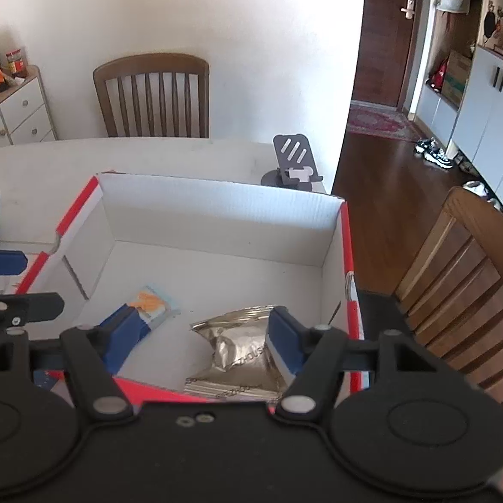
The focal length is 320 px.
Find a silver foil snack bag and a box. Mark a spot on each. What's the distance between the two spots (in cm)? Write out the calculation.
Silver foil snack bag: at (242, 372), depth ≈ 25.9 cm
Box: at (223, 246), depth ≈ 38.6 cm
Offset across the image ≈ 10.8 cm
Depth offset = 38.6 - 25.9 = 12.7 cm
Straight-line distance = √(offset across the image² + depth offset²) = √(10.8² + 12.7²) = 16.7 cm
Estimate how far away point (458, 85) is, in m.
1.578
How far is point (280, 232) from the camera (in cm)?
34.9
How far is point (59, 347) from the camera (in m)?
0.082
